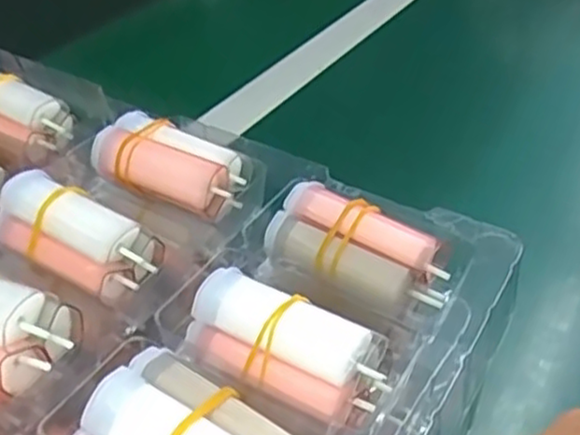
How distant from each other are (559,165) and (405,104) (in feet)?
0.81

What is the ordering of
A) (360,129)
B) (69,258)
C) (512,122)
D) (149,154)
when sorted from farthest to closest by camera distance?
(360,129), (512,122), (149,154), (69,258)

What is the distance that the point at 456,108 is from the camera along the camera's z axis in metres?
1.03

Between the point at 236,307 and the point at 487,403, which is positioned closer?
the point at 236,307

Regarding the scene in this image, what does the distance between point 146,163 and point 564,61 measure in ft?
2.52

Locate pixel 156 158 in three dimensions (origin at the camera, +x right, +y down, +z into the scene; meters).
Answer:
(-0.058, -0.026, 0.301)

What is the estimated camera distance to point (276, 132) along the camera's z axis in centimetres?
114.0

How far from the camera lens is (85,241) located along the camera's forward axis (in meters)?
0.26

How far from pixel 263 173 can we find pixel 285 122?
0.84 metres

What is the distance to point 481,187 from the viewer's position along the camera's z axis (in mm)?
1108

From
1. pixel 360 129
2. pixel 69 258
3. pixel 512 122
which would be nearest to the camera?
pixel 69 258

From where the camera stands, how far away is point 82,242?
0.860 ft

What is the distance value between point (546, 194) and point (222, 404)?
0.95 metres

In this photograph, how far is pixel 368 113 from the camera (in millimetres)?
1092

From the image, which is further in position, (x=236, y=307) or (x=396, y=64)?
(x=396, y=64)

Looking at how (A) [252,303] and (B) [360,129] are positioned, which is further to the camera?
(B) [360,129]

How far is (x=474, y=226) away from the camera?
271 millimetres

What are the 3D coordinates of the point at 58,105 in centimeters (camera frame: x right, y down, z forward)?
(-11.4, -5.5, 34.1)

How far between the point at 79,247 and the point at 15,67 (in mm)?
176

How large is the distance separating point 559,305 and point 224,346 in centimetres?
21.5

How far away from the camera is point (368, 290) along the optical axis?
25.4cm

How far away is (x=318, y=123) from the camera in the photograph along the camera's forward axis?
1.12 metres

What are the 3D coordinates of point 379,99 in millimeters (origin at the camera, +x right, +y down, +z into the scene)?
(140, -184, 1076)
